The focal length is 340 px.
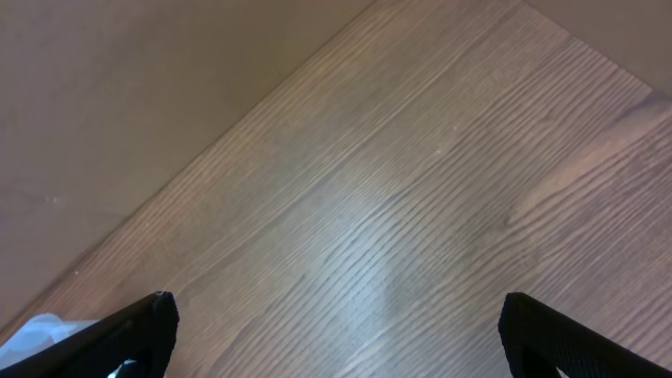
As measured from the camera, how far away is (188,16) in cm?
36.3

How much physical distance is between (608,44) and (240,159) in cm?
53.6

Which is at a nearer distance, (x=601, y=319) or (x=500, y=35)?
(x=601, y=319)

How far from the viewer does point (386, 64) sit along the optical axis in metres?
0.518

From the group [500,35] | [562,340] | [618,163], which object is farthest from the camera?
[500,35]

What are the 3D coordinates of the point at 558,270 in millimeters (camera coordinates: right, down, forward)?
(272, 100, 408)

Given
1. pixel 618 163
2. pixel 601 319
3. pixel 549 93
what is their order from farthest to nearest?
pixel 549 93
pixel 618 163
pixel 601 319

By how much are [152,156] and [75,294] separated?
265mm

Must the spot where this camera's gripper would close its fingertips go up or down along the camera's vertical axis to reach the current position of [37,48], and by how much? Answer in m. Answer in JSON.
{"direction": "up", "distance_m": 0.155}

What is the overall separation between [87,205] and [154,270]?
0.430 ft

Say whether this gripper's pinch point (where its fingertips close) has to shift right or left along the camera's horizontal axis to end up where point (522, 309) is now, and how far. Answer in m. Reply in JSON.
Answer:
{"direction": "right", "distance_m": 0.047}

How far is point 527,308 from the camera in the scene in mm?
81

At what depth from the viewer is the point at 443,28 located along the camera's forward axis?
0.514 m

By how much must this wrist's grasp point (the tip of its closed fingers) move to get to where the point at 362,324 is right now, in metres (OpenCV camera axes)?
(0.039, 0.142, 0.343)

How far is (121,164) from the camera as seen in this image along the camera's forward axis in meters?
0.454

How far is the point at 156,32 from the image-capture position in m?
0.352

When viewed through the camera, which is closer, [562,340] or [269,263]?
[562,340]

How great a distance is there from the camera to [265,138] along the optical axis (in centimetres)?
52.9

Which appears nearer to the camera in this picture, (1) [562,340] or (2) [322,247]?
(1) [562,340]

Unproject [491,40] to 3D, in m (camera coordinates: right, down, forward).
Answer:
(0.232, -0.215, 0.494)

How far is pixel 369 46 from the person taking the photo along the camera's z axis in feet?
1.741

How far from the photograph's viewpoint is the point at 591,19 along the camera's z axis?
1.470ft

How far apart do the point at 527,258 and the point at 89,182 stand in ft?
1.855

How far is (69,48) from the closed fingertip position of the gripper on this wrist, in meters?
0.359

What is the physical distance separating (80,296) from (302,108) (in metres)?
0.457

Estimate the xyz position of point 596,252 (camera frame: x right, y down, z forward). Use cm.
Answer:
(31.7, 7.8, 40.4)

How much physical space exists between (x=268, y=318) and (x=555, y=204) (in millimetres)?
403
